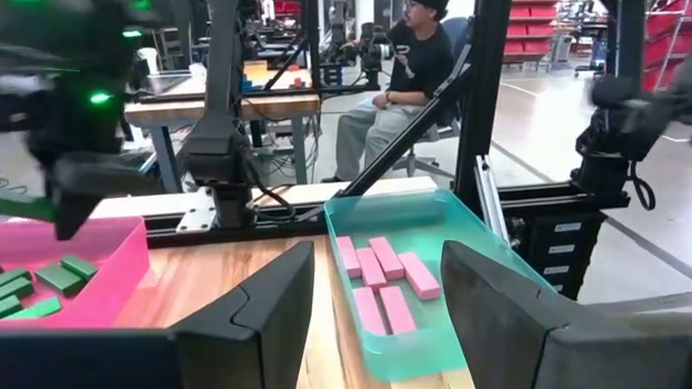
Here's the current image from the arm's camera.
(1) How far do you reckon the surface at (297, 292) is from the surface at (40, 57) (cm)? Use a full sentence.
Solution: The surface at (297, 292) and the surface at (40, 57) are 27.7 cm apart.
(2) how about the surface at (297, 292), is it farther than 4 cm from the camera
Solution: Yes
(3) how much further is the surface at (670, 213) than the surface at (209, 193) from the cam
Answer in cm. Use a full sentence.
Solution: From the camera, the surface at (670, 213) is more distant than the surface at (209, 193) by 160.4 cm.
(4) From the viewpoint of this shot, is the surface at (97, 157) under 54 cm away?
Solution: Yes
